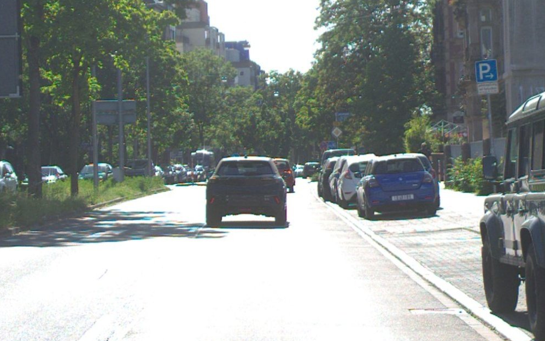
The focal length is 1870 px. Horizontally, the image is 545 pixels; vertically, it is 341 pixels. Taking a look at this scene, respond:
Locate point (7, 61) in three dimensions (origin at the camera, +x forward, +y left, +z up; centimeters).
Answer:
(4235, 598, 244)

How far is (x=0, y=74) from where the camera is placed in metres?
42.3

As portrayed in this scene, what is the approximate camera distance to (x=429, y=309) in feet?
61.0

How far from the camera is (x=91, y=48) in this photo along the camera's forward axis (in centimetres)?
5565

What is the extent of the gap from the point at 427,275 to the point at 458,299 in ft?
13.2

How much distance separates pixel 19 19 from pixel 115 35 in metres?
18.5

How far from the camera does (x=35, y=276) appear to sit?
77.1 ft

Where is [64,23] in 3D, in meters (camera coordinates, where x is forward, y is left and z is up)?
(49.89, 5.52, 3.89)

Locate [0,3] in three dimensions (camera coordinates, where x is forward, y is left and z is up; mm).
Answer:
(42377, 6136, 3760)

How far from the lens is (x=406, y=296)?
20.3 metres

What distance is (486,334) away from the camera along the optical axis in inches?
622

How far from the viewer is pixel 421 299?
65.3 ft

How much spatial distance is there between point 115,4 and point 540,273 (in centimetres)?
3429

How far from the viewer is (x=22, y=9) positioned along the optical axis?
139ft

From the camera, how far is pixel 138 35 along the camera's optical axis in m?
60.2
